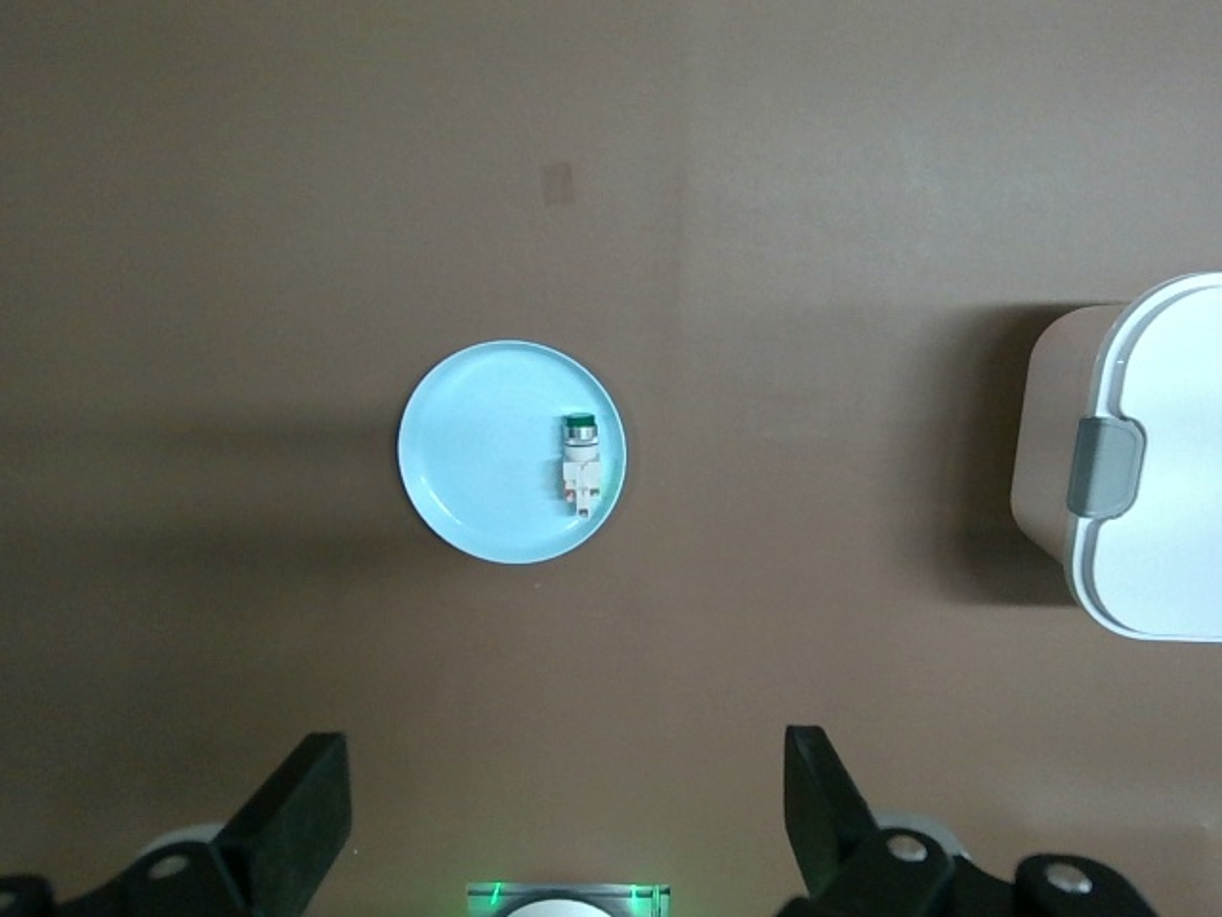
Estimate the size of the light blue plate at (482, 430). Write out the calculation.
Actual size ≈ 18.4 cm
Opposite edges: (400, 451), (625, 451)
Size in the image = 625 − 400 = 225 px
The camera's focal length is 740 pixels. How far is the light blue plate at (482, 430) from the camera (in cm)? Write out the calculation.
Depth = focal length × actual size / size in the image = 740 × 18.4 / 225 = 60.5 cm
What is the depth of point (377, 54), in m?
0.55
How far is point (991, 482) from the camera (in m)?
0.62
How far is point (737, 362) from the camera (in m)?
0.60
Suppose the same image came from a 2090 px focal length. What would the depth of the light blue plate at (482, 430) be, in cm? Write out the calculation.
Depth = focal length × actual size / size in the image = 2090 × 18.4 / 225 = 170.9 cm
